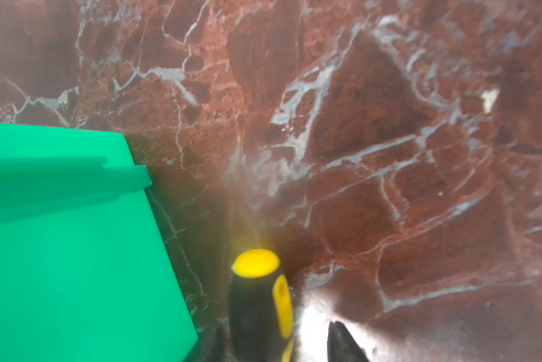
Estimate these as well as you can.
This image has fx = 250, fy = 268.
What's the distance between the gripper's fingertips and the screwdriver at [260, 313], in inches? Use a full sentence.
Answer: The screwdriver at [260, 313] is located 0.4 inches from the end effector's fingertips.
